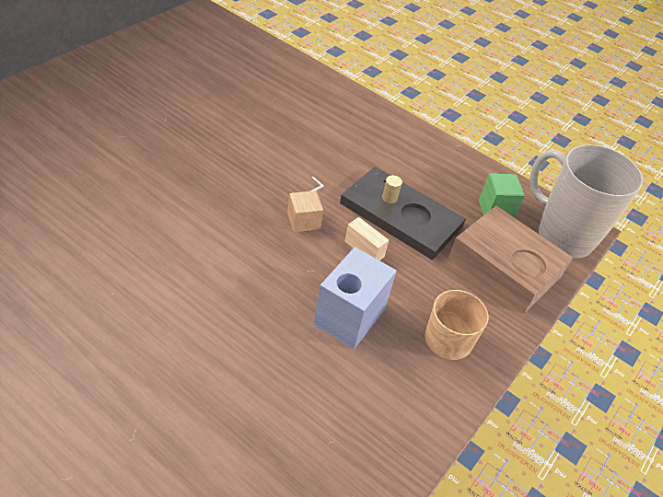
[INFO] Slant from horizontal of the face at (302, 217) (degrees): 90°
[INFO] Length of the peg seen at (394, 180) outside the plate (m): 0.029 m
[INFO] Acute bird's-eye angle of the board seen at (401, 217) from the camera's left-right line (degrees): 37°
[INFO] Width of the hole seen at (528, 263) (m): 0.041 m
